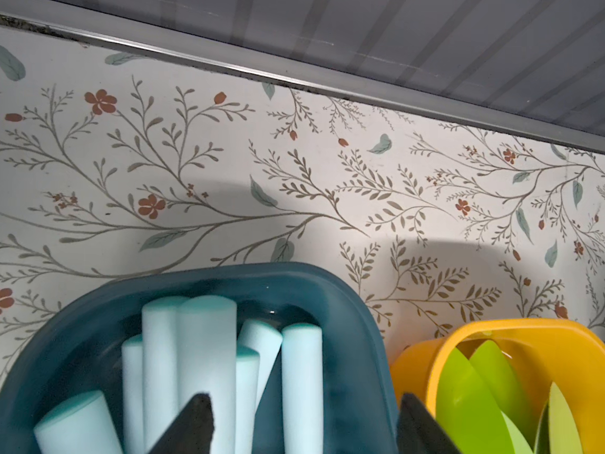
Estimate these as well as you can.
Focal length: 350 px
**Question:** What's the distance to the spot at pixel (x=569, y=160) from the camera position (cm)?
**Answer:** 39.2 centimeters

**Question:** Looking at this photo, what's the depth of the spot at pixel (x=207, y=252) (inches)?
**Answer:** 9.2 inches

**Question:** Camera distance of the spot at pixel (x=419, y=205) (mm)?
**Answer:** 303 millimeters

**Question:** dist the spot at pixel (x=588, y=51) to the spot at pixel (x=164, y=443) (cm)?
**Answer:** 43.4 centimeters

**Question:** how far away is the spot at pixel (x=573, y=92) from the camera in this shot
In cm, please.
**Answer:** 38.0 centimeters

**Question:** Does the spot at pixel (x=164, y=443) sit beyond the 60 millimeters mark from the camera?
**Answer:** yes

